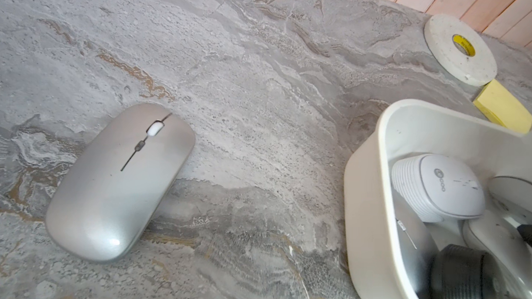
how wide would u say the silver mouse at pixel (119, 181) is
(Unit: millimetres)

55 mm

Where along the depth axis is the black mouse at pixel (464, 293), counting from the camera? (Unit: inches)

6.5 in

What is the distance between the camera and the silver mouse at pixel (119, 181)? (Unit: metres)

0.152 m

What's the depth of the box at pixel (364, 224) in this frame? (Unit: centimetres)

17.2 cm

